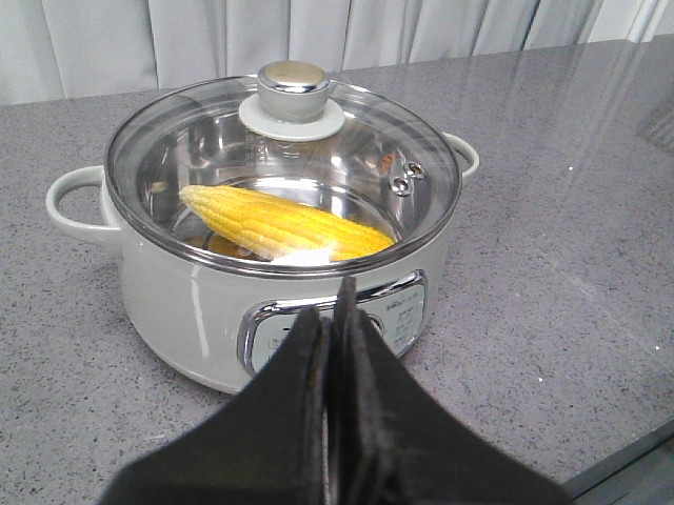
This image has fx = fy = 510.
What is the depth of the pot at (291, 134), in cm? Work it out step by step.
Actual size ≈ 23.7 cm
Opposite edges: (108, 148), (430, 309)
Apparent size = √((430 - 108)² + (309 - 148)²) = 360 px
Depth = focal length · actual size / apparent size = 510 · 23.7 / 360 = 33.6 cm
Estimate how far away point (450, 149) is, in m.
0.376
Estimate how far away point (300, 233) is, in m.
0.371
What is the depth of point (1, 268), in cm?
43.7
